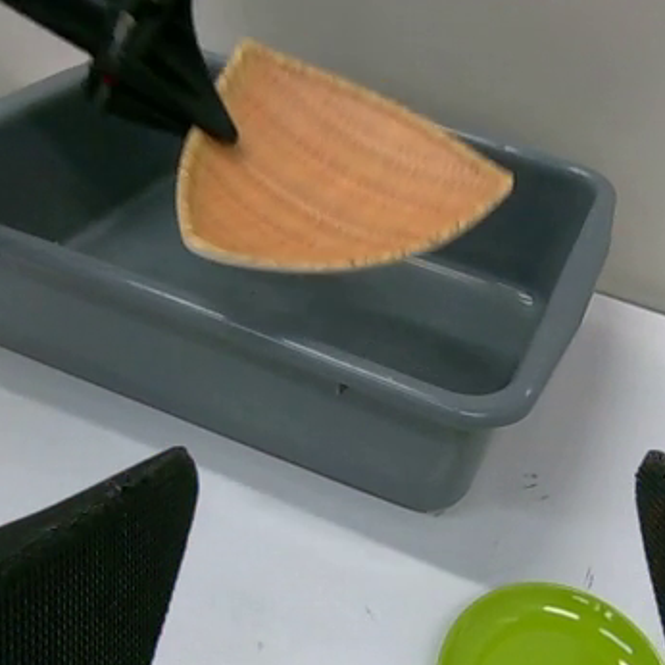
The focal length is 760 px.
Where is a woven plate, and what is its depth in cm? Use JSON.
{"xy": [339, 181], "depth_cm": 51.6}
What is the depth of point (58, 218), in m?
0.697
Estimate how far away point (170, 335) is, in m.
0.505
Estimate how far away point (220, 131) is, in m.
0.502
